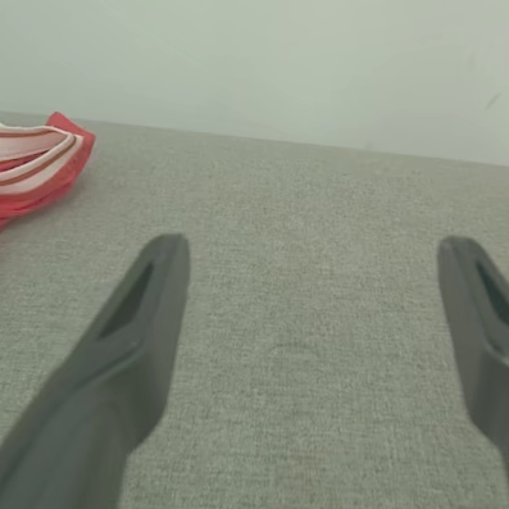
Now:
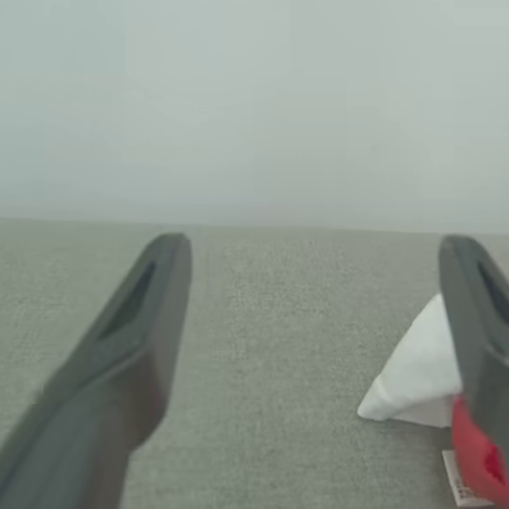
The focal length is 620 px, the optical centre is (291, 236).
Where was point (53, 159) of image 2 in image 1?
[203, 92]
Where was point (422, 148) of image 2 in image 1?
out of view
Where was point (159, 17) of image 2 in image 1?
out of view
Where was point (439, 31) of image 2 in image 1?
out of view
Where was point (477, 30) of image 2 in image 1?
out of view
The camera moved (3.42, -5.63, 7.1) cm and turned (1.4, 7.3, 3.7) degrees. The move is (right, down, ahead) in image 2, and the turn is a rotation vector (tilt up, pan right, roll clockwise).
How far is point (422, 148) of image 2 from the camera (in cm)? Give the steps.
Match in image 1: out of view, so can't triangulate
Depth by eye ≈ 61.0 cm
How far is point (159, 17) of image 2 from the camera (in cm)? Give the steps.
Match in image 1: out of view, so can't triangulate
Depth by eye ≈ 51.7 cm
